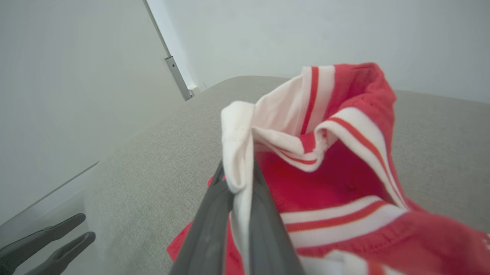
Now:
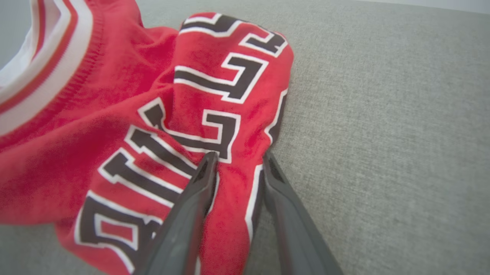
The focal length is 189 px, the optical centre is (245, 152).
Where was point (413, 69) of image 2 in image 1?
out of view
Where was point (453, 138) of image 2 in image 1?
out of view
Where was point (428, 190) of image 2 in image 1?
out of view
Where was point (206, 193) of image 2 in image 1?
moved
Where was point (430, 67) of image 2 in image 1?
out of view
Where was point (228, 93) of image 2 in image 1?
out of view
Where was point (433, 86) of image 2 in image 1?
out of view
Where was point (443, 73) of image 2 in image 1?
out of view
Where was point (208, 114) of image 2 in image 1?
out of view
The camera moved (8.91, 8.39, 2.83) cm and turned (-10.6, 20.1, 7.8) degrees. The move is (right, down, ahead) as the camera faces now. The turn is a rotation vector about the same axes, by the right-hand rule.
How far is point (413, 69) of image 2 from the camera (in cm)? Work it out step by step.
Match in image 1: out of view, so can't triangulate
Depth ≈ 11.9 cm
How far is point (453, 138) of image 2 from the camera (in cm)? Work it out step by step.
Match in image 1: out of view, so can't triangulate
Depth ≈ 8.7 cm
